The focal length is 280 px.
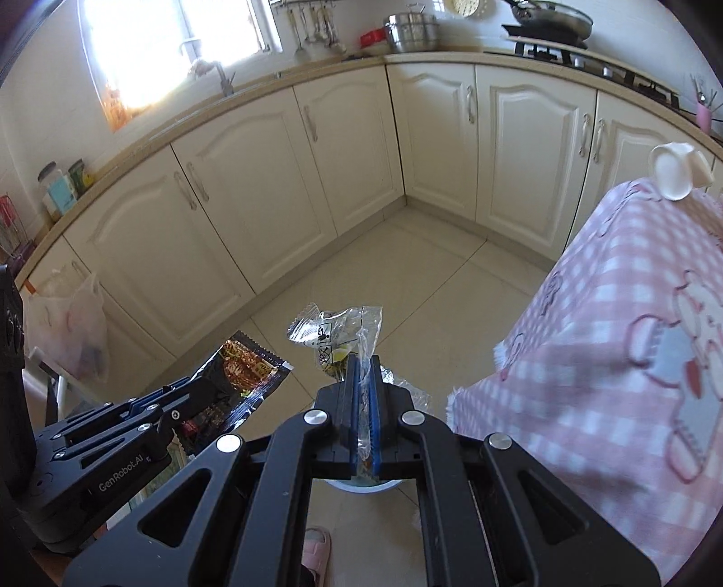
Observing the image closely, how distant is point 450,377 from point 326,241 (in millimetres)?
756

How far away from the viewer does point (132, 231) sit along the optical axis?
618 millimetres

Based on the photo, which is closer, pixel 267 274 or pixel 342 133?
pixel 342 133

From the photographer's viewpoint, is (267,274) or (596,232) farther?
(267,274)

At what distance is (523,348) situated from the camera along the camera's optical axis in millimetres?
341

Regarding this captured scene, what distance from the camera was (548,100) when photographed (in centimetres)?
52.7

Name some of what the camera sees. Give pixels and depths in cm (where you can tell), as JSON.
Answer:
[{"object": "plastic bag", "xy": [68, 329]}, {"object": "snack wrapper", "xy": [239, 374], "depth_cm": 17.2}, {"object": "slipper", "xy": [316, 548]}]

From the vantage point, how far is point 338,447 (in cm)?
7.2

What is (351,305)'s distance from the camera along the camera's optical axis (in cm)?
106.2

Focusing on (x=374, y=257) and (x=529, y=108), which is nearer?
(x=529, y=108)

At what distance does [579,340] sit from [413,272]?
3.306 feet

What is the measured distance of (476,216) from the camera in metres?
1.098

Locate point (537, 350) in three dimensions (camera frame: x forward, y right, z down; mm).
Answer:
(157, 118, 38)

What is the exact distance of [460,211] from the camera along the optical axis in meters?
1.154

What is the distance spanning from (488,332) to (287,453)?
3.042 feet

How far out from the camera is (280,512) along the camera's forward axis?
0.140ft

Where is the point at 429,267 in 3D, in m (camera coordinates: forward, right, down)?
(1.111, 0.280, -0.105)

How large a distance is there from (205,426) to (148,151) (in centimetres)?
79.9
